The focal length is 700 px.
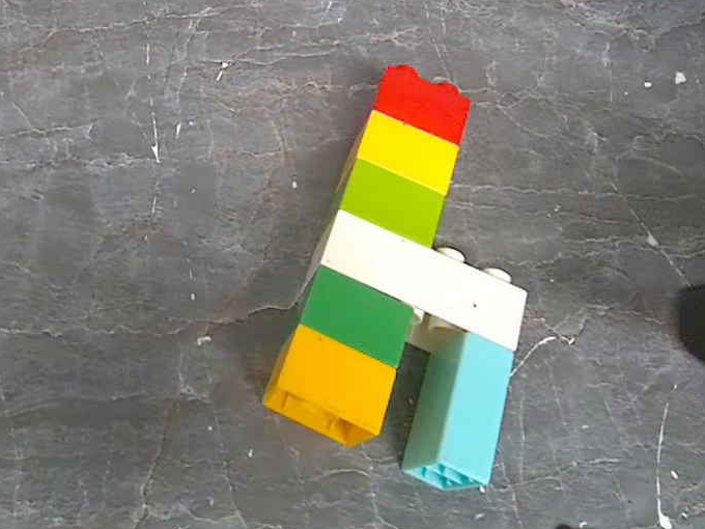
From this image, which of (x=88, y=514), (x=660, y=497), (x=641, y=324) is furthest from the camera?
(x=641, y=324)

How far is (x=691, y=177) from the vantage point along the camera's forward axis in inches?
12.30

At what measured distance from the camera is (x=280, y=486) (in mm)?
226

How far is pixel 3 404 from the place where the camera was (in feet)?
0.68

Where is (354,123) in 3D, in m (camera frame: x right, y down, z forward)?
(-0.001, -0.053, 0.277)

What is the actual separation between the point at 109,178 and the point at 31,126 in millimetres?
36

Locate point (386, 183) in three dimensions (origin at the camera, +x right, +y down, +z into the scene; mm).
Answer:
(9, -26, 236)

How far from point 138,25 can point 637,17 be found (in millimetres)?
222

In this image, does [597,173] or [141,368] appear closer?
[141,368]

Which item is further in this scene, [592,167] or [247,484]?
[592,167]

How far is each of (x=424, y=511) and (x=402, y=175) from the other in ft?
0.33

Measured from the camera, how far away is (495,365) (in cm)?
22.5

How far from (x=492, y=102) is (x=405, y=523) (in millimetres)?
158

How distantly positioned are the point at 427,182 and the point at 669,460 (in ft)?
0.39

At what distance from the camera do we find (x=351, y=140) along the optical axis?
0.901 ft

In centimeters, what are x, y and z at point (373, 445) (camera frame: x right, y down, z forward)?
(0.4, 5.4, 23.9)

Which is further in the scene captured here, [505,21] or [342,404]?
[505,21]

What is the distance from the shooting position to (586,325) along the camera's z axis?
276mm

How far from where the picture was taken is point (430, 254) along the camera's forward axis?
0.759 feet

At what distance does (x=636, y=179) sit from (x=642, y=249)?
0.093 feet

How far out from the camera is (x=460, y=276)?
23.2cm

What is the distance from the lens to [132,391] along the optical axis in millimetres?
221

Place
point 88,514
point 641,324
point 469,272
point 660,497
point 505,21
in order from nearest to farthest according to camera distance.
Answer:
point 88,514
point 469,272
point 660,497
point 641,324
point 505,21
